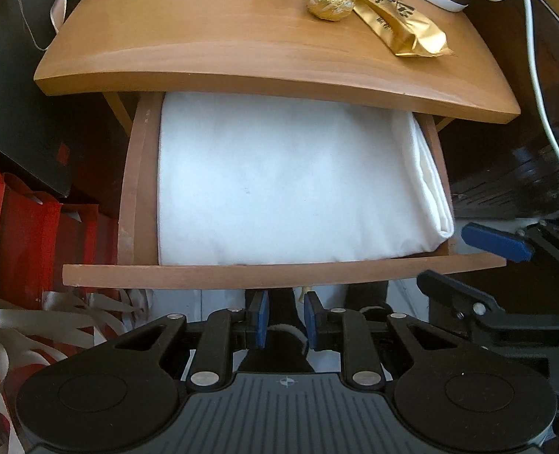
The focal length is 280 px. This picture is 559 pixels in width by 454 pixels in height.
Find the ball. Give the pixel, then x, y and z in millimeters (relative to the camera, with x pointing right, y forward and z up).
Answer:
(331, 0), at (36, 147, 165)

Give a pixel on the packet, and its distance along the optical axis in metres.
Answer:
(398, 27), 0.153 metres

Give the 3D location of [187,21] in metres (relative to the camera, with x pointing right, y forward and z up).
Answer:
(-0.066, 0.148, 0.146)

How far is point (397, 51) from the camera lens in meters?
0.164

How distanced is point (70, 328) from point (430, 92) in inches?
16.96

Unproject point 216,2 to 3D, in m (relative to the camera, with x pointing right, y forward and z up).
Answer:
(-0.049, 0.155, 0.173)

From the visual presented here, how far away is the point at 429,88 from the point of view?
0.172 m

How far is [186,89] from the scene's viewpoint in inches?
6.26

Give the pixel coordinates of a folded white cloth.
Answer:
(285, 191)

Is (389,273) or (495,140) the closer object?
(389,273)

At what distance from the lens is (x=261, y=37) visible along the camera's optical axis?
15.2 cm

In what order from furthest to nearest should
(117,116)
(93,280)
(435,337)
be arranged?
(117,116) → (93,280) → (435,337)

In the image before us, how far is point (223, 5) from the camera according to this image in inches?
6.12

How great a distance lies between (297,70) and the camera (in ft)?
0.511

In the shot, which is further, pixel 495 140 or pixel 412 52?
pixel 495 140

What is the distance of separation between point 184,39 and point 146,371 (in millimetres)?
185

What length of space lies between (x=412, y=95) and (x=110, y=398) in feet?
0.759

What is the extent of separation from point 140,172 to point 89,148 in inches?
8.49

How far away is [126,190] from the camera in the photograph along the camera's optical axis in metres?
0.180

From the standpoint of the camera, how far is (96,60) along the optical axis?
133 millimetres
